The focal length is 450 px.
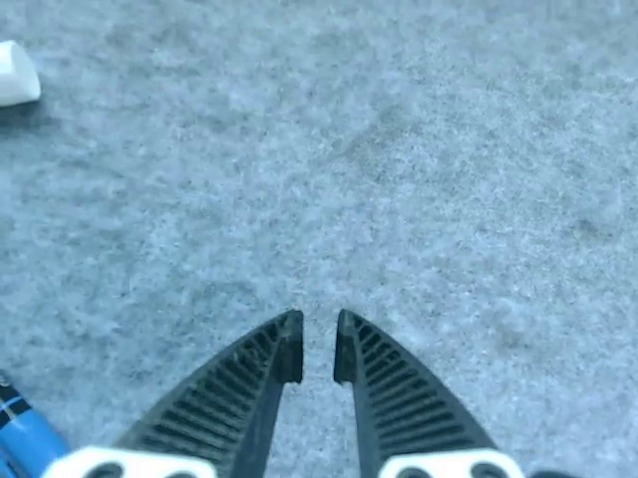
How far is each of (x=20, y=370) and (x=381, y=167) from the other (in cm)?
13.9

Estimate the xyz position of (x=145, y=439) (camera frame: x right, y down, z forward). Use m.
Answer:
(-0.033, 0.035, 0.079)

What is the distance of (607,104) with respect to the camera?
0.19m

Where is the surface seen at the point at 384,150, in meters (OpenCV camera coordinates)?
(0.020, -0.034, 0.174)

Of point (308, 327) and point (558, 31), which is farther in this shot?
point (558, 31)

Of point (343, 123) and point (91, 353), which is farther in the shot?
point (343, 123)

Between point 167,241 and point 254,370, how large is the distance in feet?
0.24

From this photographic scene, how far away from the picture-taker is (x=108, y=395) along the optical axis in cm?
14.3

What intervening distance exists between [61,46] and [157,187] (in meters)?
0.07

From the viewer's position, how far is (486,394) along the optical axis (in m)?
0.16

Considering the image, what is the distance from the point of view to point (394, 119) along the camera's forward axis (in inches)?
6.98

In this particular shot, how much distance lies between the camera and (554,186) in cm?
17.8

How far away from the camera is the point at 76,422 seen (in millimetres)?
140

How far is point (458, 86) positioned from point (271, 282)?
11.0 cm

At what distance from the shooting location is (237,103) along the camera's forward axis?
172mm

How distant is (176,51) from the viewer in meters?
0.17

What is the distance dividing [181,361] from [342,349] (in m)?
0.06

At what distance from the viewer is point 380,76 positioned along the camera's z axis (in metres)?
0.18

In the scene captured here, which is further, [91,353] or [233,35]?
[233,35]

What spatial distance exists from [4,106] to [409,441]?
176mm

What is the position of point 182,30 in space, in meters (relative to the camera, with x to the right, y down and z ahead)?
(-0.058, -0.082, 0.177)
